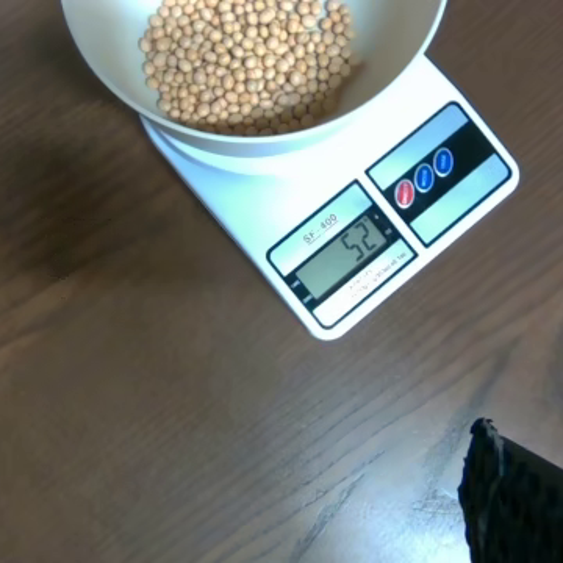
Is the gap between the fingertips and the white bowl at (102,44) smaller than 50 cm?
yes

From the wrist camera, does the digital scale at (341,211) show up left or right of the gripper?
Right!

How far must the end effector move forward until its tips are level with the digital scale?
About 20.3 cm, forward only.

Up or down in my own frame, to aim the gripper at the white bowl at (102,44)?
Shift up.

